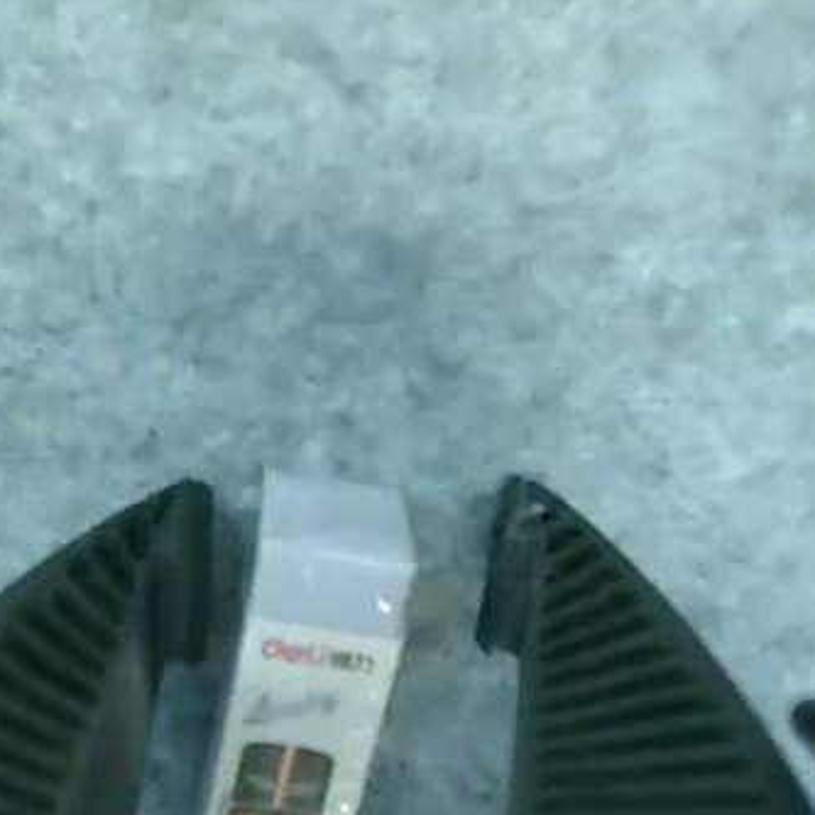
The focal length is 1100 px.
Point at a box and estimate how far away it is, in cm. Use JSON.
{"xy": [312, 703], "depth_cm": 10.8}
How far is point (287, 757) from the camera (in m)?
0.111
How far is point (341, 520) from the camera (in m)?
0.114
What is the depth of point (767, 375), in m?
0.115
